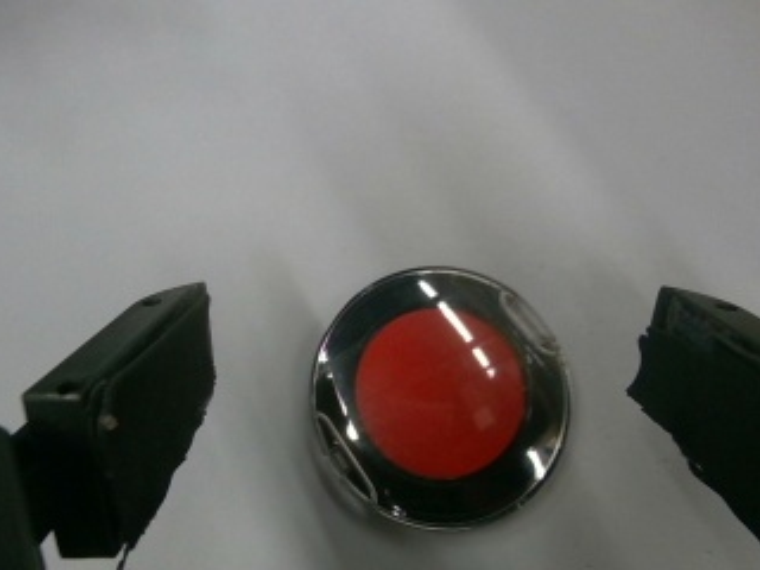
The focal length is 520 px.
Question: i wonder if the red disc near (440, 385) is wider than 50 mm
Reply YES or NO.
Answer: NO

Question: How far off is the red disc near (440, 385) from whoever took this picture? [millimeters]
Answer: Approximately 122 mm.

